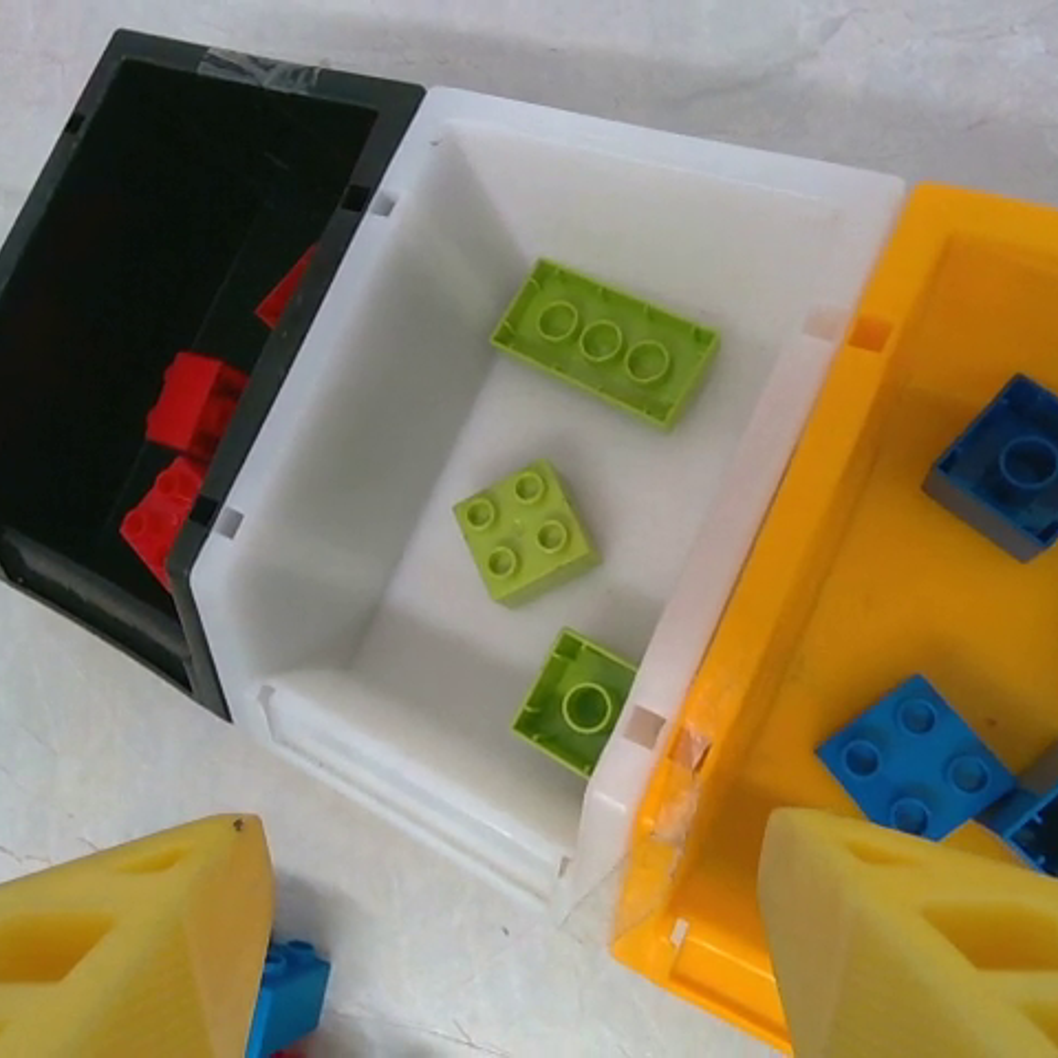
point-to-point distance the blue lego at pixel (1030,461)–the lime green lego at pixel (594,336): 12.2 cm
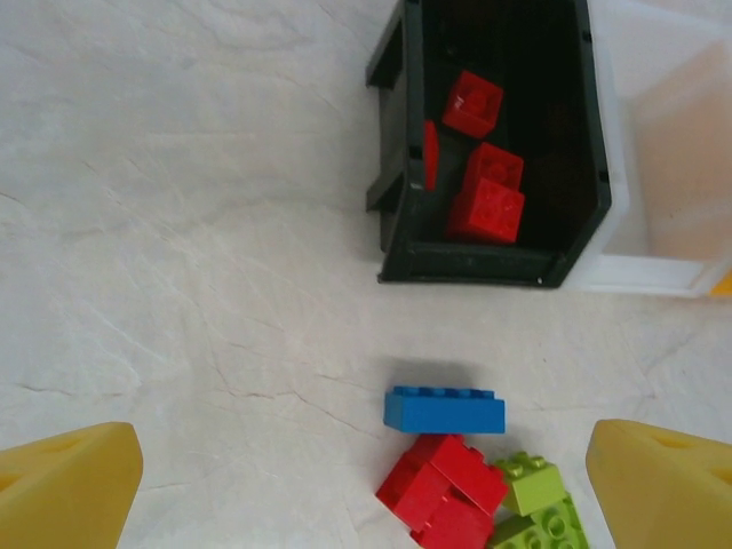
point-to-point distance the blue lego at pixel (436,411)–the black bin at pixel (530,46): 24.7 cm
